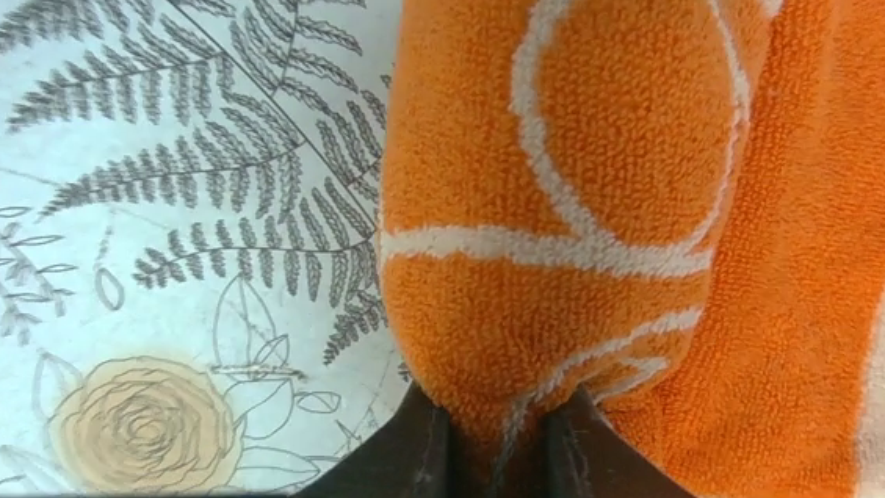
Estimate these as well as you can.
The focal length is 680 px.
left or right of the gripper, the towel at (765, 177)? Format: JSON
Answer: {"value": "right"}
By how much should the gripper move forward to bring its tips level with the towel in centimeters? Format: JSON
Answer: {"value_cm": 3.5}
